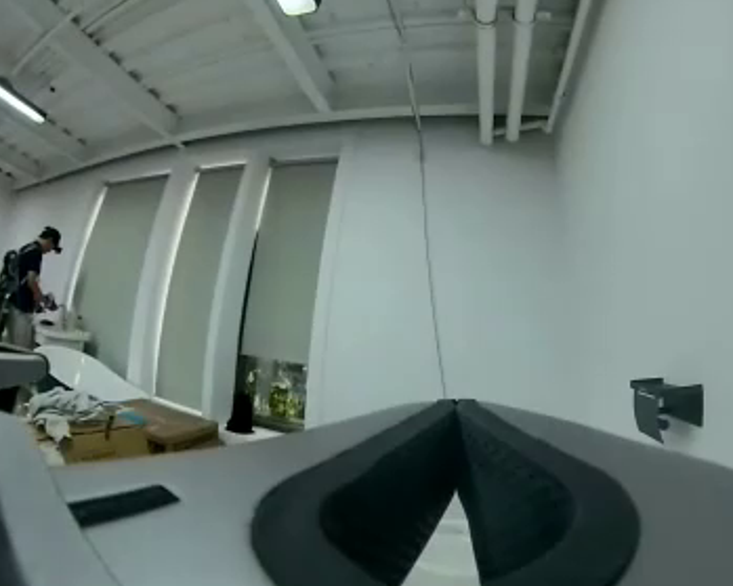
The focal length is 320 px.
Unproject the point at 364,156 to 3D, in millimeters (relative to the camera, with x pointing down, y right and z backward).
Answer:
(-1010, -48, -2256)

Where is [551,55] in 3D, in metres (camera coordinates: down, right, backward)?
(-1.485, 1.086, -1.396)

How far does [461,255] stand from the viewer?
73.63 inches

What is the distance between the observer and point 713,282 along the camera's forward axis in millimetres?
407

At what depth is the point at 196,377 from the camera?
8.257 feet

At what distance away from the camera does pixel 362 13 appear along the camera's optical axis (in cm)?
145.3

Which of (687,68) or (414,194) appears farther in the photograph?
(414,194)

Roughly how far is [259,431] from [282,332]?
75.9 centimetres

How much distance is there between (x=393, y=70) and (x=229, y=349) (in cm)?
238.2

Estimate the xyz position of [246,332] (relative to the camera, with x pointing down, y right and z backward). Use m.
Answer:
(0.325, -0.954, -2.592)

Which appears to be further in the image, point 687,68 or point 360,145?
point 360,145

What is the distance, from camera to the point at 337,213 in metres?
2.238

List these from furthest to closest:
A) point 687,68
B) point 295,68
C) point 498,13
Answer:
point 295,68 → point 498,13 → point 687,68

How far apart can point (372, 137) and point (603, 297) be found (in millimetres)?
1968

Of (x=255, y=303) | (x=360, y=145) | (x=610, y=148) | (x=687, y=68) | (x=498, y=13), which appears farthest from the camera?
(x=255, y=303)

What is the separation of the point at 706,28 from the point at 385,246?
1906mm

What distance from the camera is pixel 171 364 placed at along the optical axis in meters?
2.648

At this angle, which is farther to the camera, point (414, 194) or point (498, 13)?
point (414, 194)

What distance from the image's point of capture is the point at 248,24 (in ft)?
5.338

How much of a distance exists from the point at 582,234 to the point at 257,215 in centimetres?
245.6

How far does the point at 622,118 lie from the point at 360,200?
5.631ft

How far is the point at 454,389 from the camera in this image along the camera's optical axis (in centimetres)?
176.5

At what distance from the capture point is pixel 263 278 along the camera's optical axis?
2.596 meters
